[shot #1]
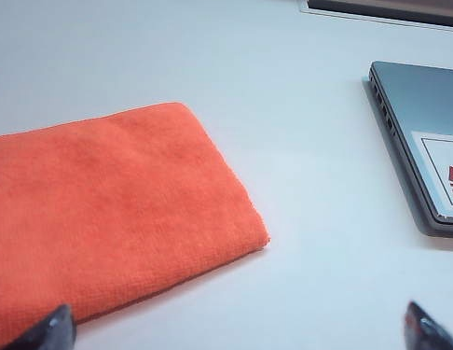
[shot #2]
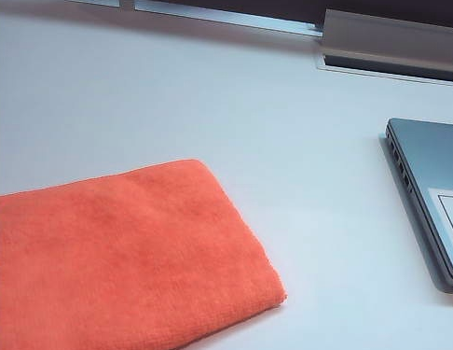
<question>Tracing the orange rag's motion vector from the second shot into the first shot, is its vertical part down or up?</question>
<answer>Up.</answer>
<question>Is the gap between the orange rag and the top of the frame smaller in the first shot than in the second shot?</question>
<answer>Yes.</answer>
